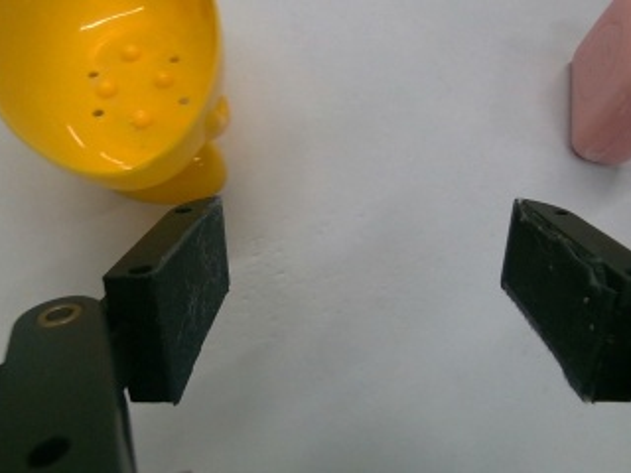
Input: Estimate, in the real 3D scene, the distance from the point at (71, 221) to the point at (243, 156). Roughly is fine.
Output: 0.07 m or so.
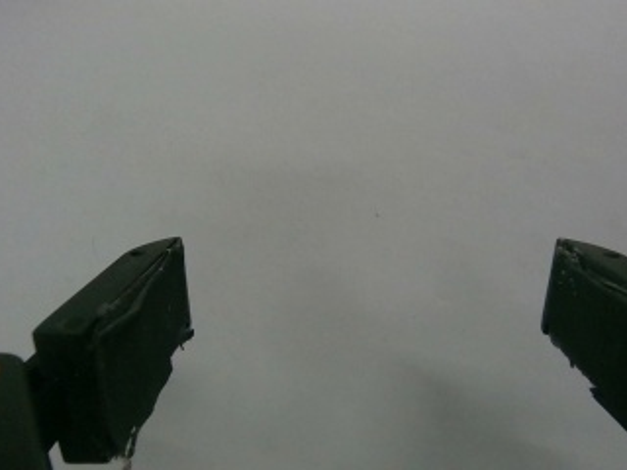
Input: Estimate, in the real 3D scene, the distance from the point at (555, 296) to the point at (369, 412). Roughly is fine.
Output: 0.06 m or so.
